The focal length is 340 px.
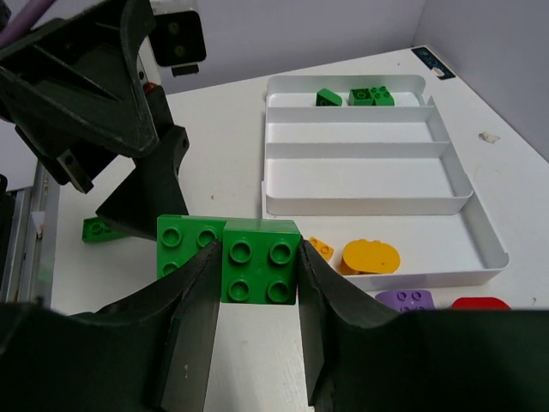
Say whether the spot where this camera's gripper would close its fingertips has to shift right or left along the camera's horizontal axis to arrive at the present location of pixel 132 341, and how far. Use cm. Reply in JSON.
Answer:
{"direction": "left", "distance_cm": 1.6}

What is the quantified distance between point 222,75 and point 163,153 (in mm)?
440

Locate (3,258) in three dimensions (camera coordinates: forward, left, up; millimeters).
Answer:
(410, 335, -59)

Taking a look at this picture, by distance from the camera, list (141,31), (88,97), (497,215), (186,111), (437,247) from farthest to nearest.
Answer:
(186,111)
(497,215)
(437,247)
(141,31)
(88,97)

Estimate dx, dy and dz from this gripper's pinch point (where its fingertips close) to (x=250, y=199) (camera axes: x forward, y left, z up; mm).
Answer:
(313, 27, 32)

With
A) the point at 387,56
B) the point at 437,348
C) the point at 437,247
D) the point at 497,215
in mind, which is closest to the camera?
the point at 437,348

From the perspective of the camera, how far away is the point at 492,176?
1.578ft

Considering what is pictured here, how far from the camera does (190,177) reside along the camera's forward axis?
0.488 meters

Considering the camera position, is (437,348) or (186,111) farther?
(186,111)

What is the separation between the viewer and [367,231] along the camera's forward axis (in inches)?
16.87

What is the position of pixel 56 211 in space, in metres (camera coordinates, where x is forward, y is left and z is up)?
(0.460, 0.302, -0.001)

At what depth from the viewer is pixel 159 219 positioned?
15.0 cm

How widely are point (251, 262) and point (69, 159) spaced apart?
0.492 feet

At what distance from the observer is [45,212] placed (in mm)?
467

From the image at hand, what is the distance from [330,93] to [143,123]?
443 mm

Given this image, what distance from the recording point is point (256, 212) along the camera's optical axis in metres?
0.451

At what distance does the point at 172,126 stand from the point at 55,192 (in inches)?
12.13

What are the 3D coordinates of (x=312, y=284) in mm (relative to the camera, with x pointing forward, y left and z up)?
(95, -11, -21)

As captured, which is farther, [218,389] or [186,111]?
[186,111]

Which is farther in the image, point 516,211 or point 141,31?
point 516,211

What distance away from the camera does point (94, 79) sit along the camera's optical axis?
16.8cm

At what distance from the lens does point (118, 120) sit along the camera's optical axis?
15.2 cm

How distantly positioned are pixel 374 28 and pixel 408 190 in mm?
388

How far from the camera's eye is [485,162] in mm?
496

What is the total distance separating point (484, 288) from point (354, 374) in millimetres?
405

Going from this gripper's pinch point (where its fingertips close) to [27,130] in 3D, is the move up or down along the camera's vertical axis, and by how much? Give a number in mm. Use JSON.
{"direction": "up", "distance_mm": 60}

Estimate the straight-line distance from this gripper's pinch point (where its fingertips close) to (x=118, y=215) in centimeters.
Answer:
12.7
